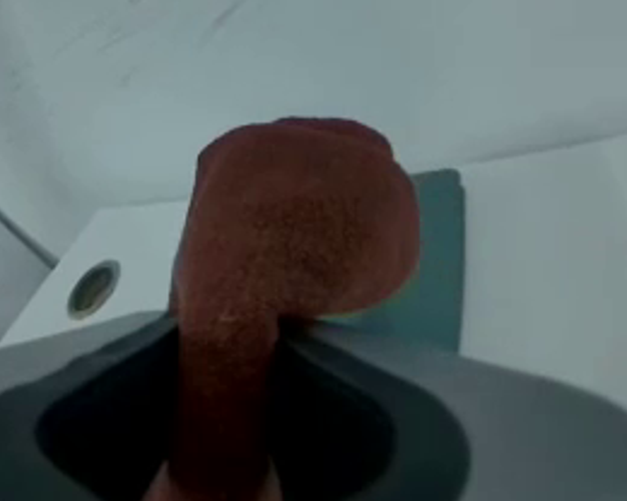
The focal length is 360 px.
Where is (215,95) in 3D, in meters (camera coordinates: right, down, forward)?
(-0.072, -0.117, 0.253)

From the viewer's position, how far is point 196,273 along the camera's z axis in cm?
10.4

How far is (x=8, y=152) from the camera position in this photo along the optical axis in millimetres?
466

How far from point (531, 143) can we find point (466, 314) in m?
0.119

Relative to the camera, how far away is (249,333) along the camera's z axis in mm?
104

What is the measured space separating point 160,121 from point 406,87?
0.701 feet

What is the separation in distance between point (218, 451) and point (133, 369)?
4.1 cm

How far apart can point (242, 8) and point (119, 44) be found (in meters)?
0.123

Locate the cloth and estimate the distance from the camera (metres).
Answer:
[266,302], 0.106 metres

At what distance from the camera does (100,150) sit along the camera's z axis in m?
0.363

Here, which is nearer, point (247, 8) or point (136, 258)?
point (247, 8)

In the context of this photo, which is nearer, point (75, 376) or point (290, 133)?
point (75, 376)

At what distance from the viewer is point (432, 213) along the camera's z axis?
0.214 metres

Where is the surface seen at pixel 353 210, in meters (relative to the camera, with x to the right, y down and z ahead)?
(0.012, -0.012, 0.113)

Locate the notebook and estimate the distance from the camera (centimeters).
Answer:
(430,234), 20.7 centimeters

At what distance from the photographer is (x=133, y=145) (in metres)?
0.335

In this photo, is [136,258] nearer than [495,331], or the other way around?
[495,331]

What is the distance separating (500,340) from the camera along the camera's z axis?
17.4cm

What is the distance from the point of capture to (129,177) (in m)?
0.385
